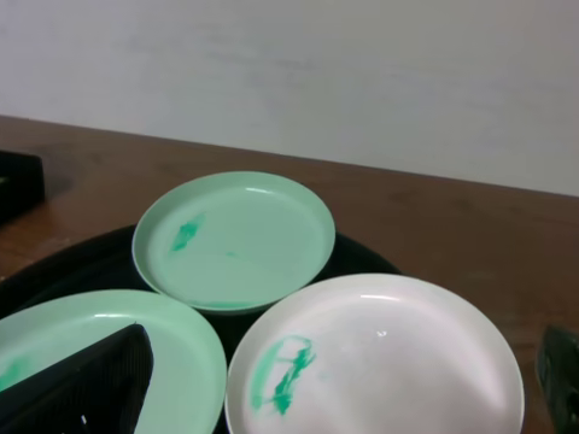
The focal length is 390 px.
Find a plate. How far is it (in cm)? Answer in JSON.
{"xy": [372, 356], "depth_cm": 28.4}
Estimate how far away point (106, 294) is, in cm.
29.4
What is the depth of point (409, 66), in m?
0.530
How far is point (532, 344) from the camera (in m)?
0.324
